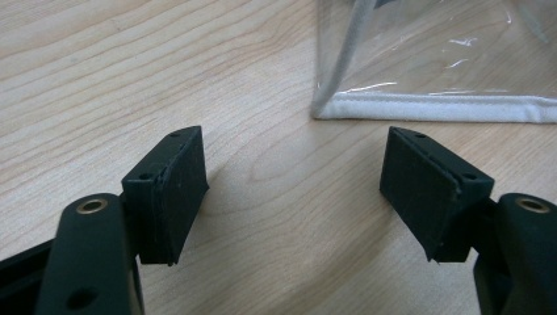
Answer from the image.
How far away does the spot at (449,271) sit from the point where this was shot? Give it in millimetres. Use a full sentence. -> Along the camera's viewing axis, the spot at (449,271) is 94 mm out.
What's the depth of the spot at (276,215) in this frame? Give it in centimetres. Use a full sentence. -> The z-distance from the camera to the spot at (276,215) is 10.1 cm.
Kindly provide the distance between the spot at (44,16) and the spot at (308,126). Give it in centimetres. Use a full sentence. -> Measured in 3D, the distance from the spot at (44,16) to the spot at (308,126) is 14.2 cm.
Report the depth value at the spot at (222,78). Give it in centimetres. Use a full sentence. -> The spot at (222,78) is at a depth of 12.6 cm.
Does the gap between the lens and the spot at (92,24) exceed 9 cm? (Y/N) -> Y
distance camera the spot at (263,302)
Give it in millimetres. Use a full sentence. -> The distance between the lens and the spot at (263,302) is 89 mm.
